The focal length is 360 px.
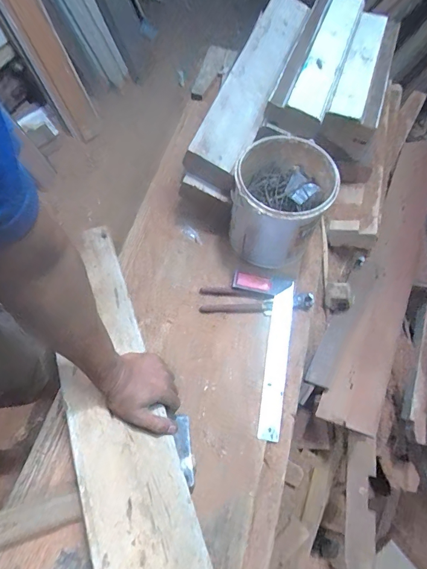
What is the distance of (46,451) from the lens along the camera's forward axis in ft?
1.956

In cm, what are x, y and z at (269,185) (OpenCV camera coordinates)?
(10.6, -18.8, 68.8)

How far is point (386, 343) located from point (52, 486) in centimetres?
67.6

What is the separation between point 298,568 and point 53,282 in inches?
31.46

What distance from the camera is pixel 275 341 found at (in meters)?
0.697

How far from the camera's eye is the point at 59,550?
539mm

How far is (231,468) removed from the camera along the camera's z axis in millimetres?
597

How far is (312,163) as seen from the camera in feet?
2.208

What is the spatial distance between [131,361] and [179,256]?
28.5 cm

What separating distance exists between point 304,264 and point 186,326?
28.5 cm

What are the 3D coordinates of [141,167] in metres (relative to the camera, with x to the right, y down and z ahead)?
(-0.332, -0.540, 1.673)

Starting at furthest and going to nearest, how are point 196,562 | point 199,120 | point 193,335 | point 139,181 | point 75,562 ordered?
point 139,181
point 199,120
point 193,335
point 75,562
point 196,562

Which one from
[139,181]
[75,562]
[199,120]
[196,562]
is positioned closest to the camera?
[196,562]

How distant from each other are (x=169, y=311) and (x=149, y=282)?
0.245ft

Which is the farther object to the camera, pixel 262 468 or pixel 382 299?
pixel 382 299

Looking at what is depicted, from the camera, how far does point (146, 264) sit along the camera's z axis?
749 mm

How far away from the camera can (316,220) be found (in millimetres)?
634

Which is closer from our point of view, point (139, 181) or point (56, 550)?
point (56, 550)

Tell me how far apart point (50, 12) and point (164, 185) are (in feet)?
4.088

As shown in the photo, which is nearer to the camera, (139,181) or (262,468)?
(262,468)

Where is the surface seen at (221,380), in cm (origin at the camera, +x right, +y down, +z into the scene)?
(1.5, 17.4, 66.3)

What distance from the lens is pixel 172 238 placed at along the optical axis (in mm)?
781

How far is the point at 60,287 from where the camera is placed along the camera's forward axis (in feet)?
1.296
